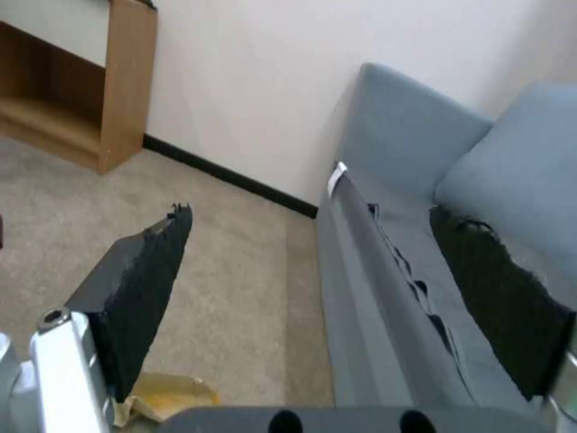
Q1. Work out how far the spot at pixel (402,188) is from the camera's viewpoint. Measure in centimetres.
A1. 111.4 cm

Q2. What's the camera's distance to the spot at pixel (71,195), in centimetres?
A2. 86.3 cm

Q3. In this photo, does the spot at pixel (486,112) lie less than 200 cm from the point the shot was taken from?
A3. yep

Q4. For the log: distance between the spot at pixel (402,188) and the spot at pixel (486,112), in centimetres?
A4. 52.4 cm

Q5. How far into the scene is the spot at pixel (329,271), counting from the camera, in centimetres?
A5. 85.5 cm

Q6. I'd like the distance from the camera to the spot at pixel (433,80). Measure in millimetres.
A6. 1227 mm

